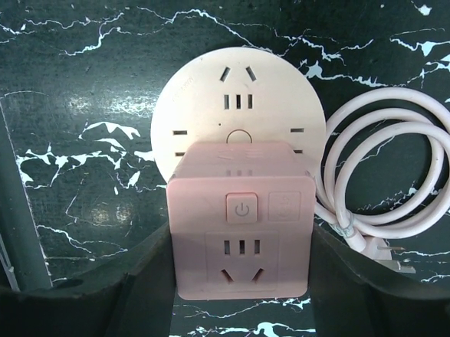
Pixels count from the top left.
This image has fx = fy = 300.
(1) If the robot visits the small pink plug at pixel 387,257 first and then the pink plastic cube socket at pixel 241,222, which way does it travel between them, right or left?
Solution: left
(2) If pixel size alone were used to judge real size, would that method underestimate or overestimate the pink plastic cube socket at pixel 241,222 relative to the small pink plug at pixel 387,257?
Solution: overestimate
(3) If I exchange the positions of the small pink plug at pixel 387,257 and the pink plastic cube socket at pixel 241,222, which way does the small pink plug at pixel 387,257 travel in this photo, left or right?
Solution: left
